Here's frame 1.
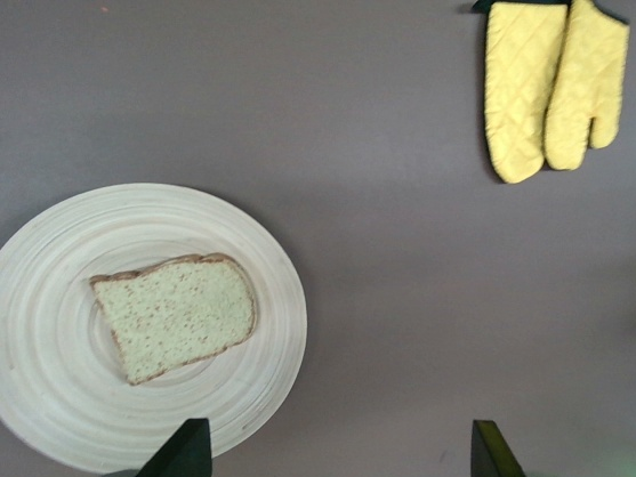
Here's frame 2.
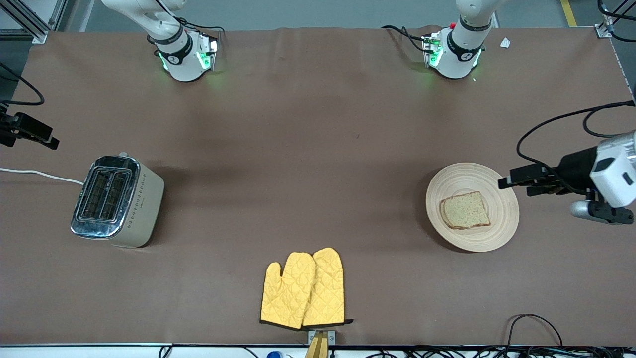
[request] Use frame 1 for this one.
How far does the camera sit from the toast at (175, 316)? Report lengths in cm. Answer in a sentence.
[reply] The toast at (175, 316) appears at a camera distance of 45.3 centimeters.
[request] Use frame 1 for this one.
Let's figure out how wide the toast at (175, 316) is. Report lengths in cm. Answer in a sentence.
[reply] The toast at (175, 316) is roughly 14.2 centimeters across.
